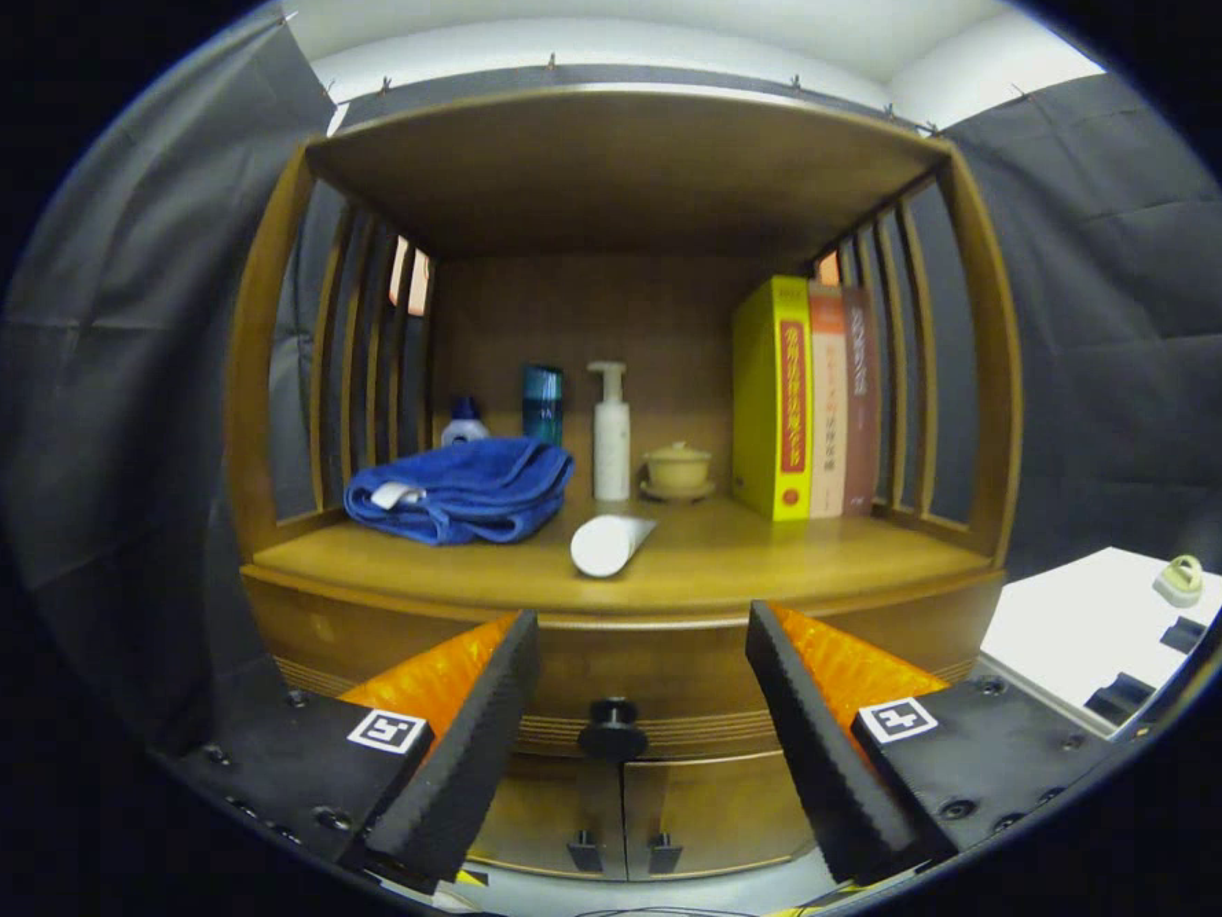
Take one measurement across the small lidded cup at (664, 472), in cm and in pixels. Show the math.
Real size ≈ 9.1 cm
Endpoints: (639, 472), (709, 472)
Size in the image = 709 − 639 = 70 px
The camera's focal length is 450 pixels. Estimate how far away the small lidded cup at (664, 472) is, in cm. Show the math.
Depth = focal length × real size / size in the image = 450 × 9.1 / 70 = 58.5 cm
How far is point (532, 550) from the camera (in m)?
0.354
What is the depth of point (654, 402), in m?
0.657
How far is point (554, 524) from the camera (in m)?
0.446
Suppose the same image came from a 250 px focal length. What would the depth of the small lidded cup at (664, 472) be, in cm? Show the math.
Depth = focal length × real size / size in the image = 250 × 9.1 / 70 = 32.5 cm
